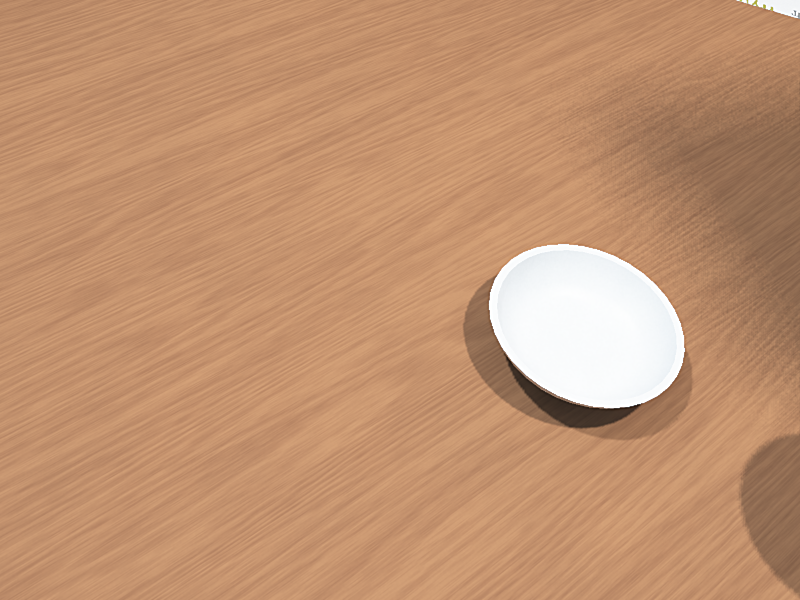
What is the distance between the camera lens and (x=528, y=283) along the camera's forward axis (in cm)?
40.3

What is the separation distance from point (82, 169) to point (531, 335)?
19.4 cm

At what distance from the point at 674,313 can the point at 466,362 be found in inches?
3.37

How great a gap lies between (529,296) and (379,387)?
0.076m

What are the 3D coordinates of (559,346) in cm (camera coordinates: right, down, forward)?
(6.3, 1.8, 39.3)

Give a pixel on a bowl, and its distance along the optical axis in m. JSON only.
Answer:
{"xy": [586, 326], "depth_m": 0.402}

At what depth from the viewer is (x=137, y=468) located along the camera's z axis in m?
0.332

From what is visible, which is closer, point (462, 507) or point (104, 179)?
point (462, 507)

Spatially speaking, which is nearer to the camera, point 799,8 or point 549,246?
point 549,246

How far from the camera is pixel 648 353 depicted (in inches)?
15.49

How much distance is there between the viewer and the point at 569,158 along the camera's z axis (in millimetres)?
469

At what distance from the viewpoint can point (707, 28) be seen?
0.559 metres

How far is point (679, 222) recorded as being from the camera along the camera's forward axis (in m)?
0.456

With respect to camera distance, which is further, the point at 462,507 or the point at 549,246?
the point at 549,246

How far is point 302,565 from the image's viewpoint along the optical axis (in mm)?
322

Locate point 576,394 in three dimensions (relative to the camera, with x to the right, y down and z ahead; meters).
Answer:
(0.066, 0.036, 0.377)

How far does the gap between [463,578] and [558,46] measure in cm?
30.2

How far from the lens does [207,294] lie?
1.252ft
